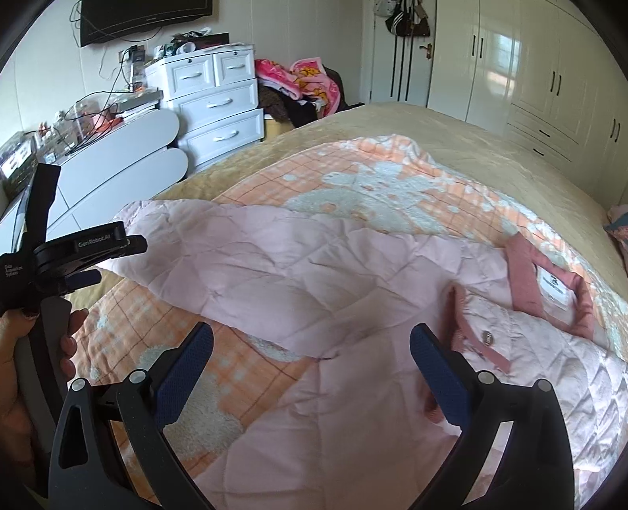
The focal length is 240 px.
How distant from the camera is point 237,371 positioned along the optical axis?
20.2cm

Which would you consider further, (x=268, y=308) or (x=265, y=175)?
(x=265, y=175)

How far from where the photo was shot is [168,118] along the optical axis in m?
0.777

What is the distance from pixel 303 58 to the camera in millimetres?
1644

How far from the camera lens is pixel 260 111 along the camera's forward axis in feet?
3.998

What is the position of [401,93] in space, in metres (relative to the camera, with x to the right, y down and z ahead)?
(1.062, -1.952, 2.321)

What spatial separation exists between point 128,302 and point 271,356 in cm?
20.0

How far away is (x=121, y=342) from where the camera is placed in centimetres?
20.1

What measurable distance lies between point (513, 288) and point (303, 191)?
35.4 cm

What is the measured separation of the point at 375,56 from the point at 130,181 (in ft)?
9.782

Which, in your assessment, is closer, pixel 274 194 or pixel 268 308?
pixel 268 308

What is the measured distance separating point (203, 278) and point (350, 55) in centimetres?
305.3

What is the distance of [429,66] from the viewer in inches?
72.88

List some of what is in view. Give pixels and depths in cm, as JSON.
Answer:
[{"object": "bed", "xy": [492, 156], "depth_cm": 67.8}, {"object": "pink quilted jacket", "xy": [353, 283], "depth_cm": 23.5}, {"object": "orange checked blanket", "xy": [393, 176], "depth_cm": 45.7}]

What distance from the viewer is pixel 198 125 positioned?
3.207 ft

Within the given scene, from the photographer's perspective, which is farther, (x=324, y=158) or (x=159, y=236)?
(x=324, y=158)

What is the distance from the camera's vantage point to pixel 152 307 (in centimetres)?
23.7

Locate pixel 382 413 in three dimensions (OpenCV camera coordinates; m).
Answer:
(0.054, 0.124, 0.157)
